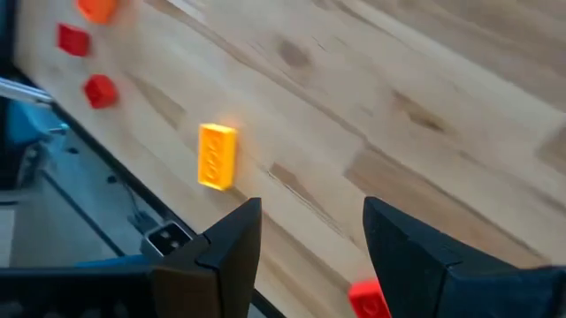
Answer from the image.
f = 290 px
Nudge the small yellow block at pixel (217, 136) a little rightward in the picture: are the red block at pixel (73, 39) and the small yellow block at pixel (217, 136) then further apart or closer together?
further apart

If the items were listed from top to bottom as they appear in the image, would the small yellow block at pixel (217, 136) come after the red block at pixel (73, 39)?
yes

Suppose you tipped the photo onto its side so its top edge faced right. Which of the small yellow block at pixel (217, 136) or the red block at pixel (73, 39) would sit nearer the right edge?
the red block

If a text caption were centered exactly between the small yellow block at pixel (217, 136) and the red block at pixel (73, 39), on which side of the caption would the small yellow block at pixel (217, 136) be: left or right?
right

